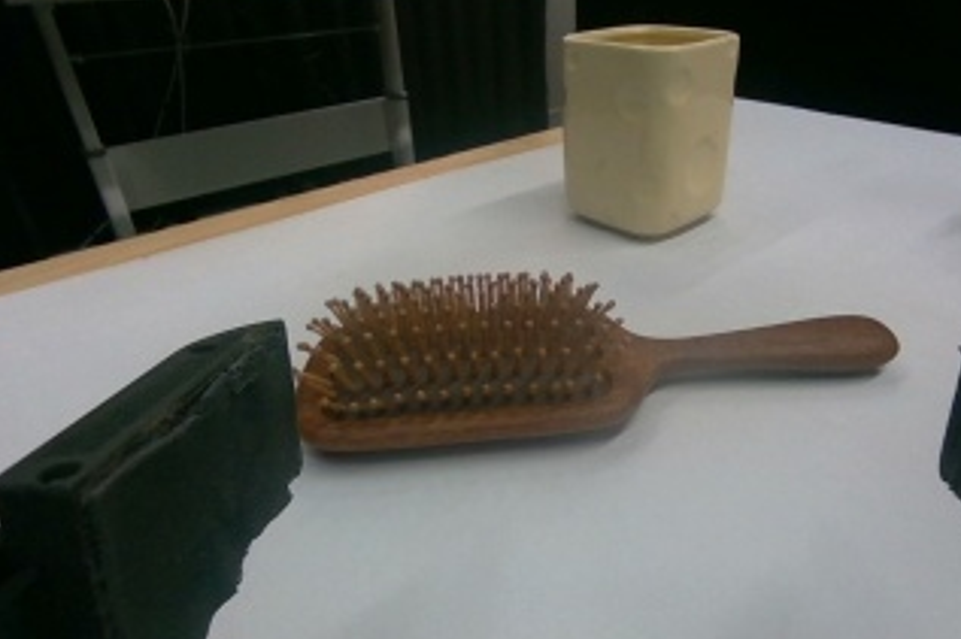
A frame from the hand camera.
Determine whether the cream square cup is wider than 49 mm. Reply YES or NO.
YES.
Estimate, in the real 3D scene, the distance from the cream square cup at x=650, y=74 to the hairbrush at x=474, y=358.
199 mm.
